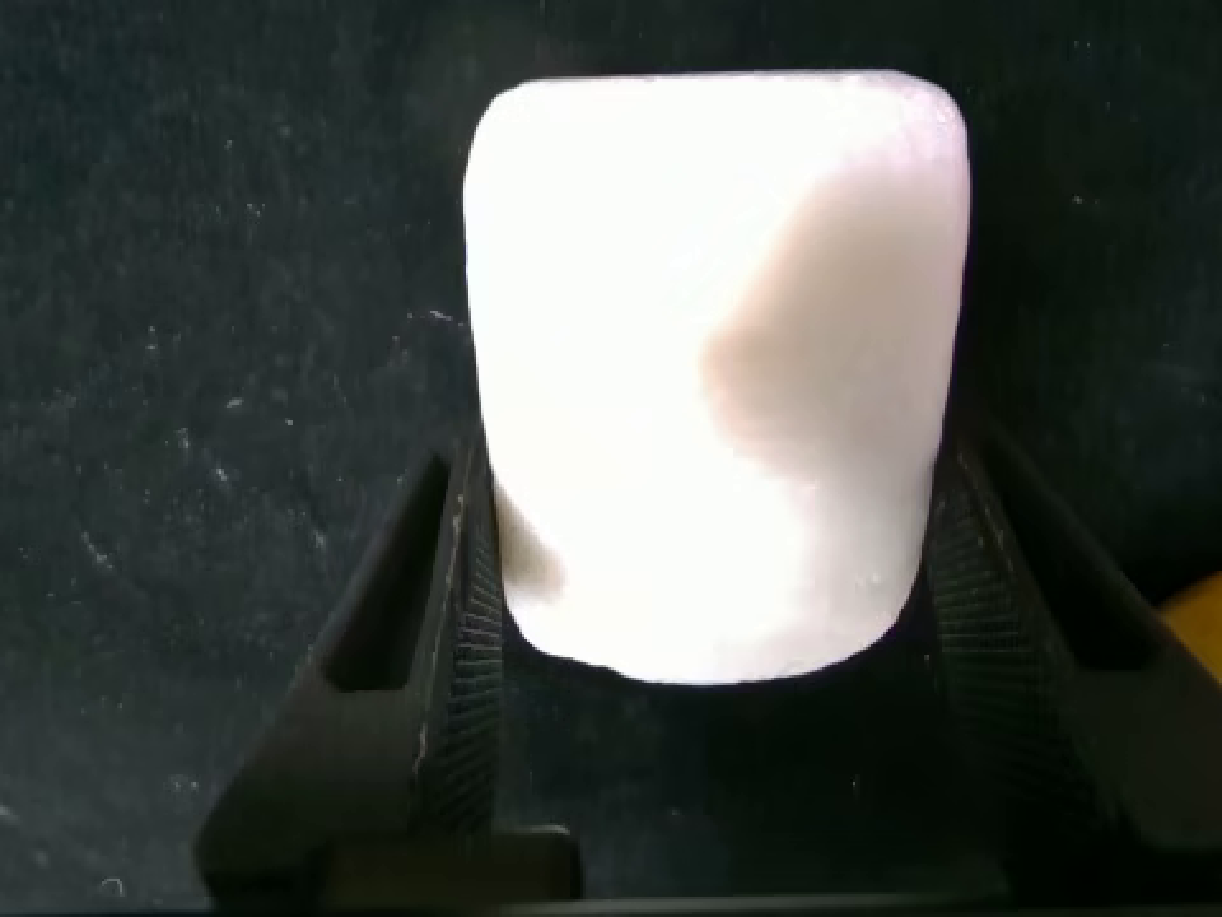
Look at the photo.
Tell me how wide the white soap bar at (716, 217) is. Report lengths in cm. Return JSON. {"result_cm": 6.0}
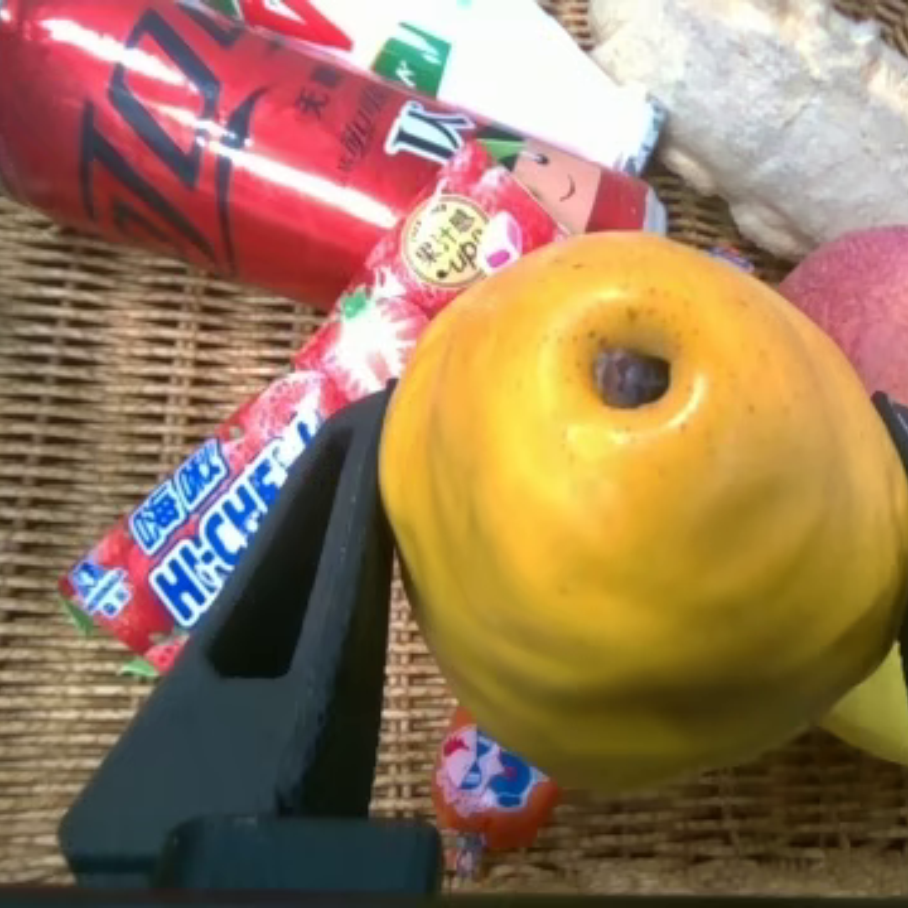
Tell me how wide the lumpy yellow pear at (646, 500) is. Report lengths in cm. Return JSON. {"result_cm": 5.9}
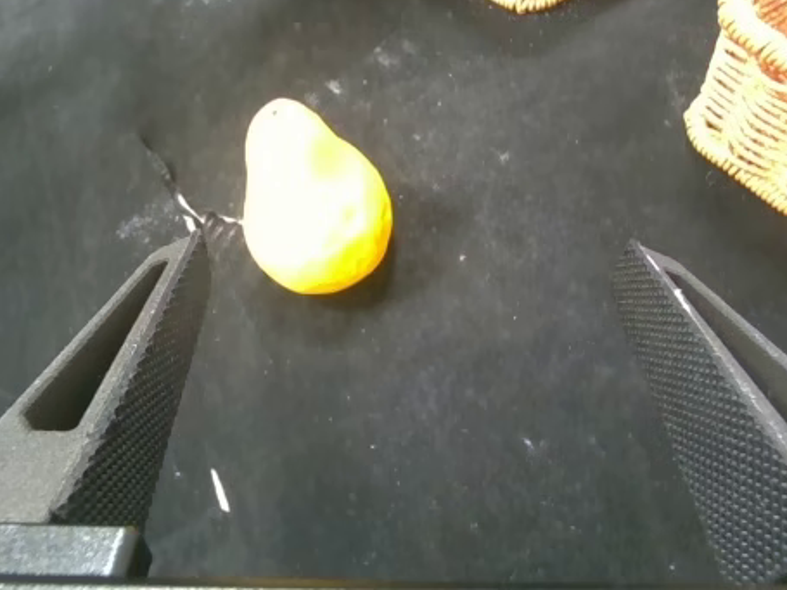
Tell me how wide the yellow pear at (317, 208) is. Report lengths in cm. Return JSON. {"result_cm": 6.4}
